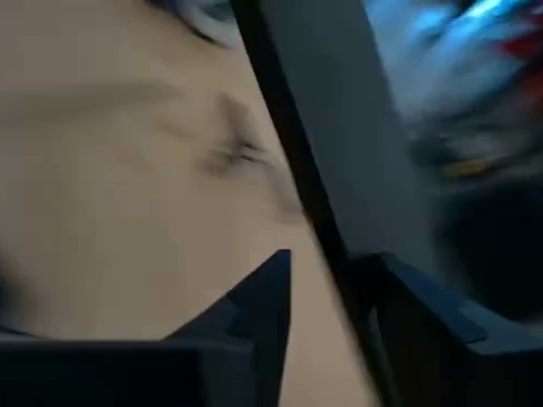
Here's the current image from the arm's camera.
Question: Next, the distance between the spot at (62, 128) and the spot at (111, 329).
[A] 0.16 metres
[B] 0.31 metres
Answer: [A]

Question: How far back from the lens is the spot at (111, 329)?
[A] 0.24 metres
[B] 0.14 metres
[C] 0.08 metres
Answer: [A]

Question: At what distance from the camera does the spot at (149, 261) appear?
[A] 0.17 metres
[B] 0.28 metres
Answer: [B]

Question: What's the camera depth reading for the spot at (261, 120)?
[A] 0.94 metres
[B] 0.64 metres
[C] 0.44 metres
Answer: [C]

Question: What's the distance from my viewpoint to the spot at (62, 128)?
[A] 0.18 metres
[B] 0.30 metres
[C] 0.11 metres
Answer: [B]

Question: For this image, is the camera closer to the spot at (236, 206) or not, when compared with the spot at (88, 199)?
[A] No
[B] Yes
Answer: [A]

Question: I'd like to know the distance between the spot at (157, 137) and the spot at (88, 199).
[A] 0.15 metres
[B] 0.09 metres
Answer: [B]

